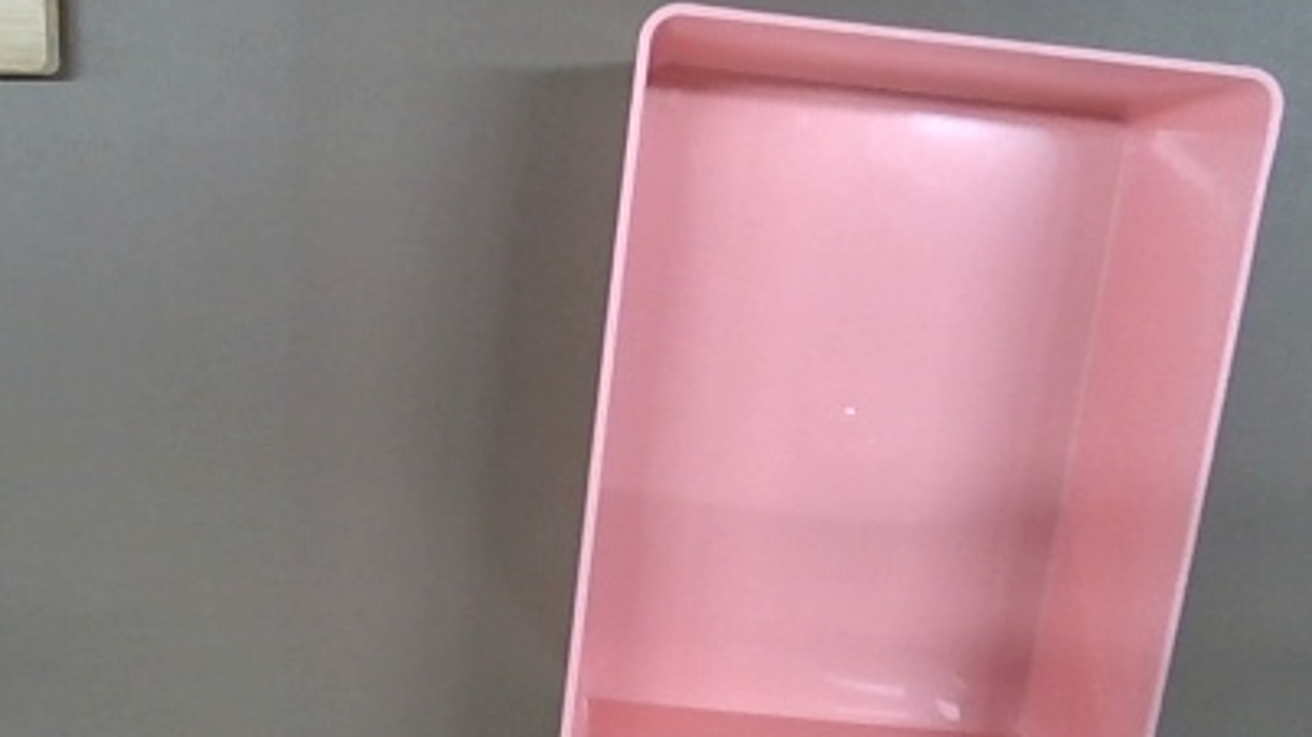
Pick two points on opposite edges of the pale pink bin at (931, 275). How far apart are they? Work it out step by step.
Real size ≈ 25.2 cm
Edge pixels: (601, 405), (1204, 474)
Size in pixels = √((1204 - 601)² + (474 - 405)²) = 607 px
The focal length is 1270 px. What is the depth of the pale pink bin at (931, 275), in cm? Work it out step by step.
Distance = focal length · real size / size in pixels = 1270 · 25.2 / 607 = 52.7 cm
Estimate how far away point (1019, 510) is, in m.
0.592
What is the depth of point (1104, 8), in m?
0.553
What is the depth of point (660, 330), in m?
0.577
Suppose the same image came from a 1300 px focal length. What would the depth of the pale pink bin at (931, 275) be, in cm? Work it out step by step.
Distance = focal length · real size / size in pixels = 1300 · 25.2 / 607 = 54.0 cm
